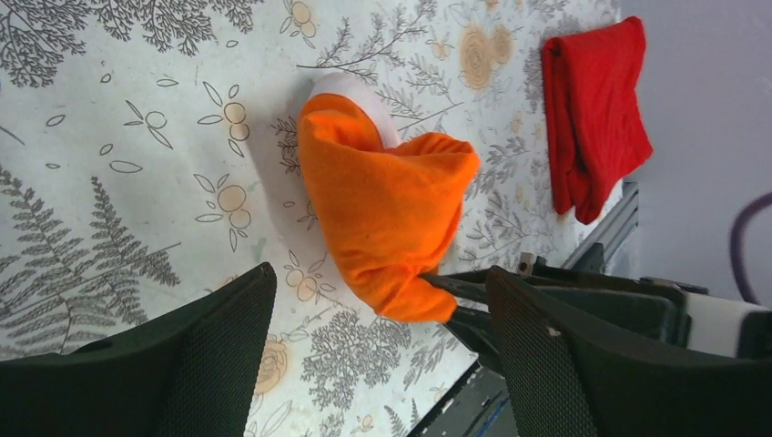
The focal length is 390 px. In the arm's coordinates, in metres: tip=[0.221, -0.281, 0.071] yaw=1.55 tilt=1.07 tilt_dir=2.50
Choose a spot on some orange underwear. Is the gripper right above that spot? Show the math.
Orange underwear: pixel (386, 219)
Going straight down, the gripper lands at: (341, 263)
Gap right in the image ≈ 0.005 m
Gap up in the image ≈ 0.019 m
Image right, in the arm's axes = (cos(yaw), sin(yaw)) = (cos(1.55), sin(1.55)) = (0.021, 1.000)
Image up, in the arm's axes = (-sin(yaw), cos(yaw)) = (-1.000, 0.021)
Move = gap right × image right + gap up × image up = 0.005 × (0.021, 1.000) + 0.019 × (-1.000, 0.021) = (-0.019, 0.005) m
Target = tip + move = (0.221, -0.281) + (-0.019, 0.005) = (0.202, -0.276) m
Distance to move = √((-0.019)² + 0.005²) = 0.01965 m
Lined up (within 0.02 m)? 0.01965 < 0.02, so yes
